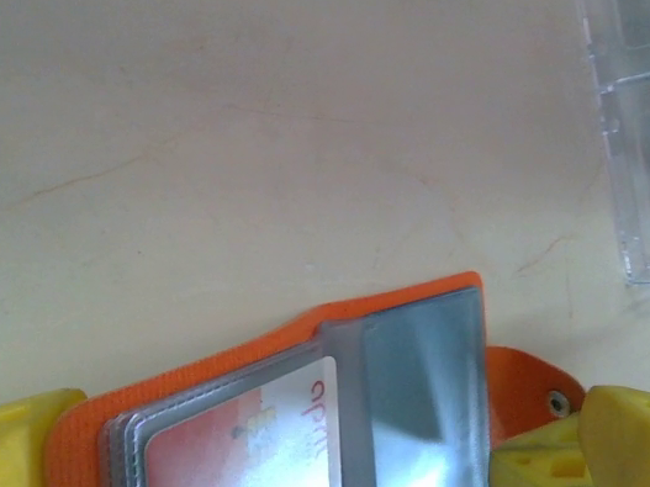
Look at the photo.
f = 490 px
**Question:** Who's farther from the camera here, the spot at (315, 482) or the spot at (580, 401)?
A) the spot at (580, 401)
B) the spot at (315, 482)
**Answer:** A) the spot at (580, 401)

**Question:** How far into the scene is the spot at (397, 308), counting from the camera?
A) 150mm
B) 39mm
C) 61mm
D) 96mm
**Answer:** A) 150mm

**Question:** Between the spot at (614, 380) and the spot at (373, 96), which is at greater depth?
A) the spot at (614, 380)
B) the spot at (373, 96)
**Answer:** A) the spot at (614, 380)

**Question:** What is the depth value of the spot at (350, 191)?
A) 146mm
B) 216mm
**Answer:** A) 146mm

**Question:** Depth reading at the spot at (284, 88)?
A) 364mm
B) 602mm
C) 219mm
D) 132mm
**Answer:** D) 132mm

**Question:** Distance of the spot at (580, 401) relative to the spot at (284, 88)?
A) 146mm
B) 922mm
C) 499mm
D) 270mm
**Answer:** A) 146mm

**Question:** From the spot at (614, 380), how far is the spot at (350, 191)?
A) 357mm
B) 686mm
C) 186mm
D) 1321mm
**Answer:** C) 186mm

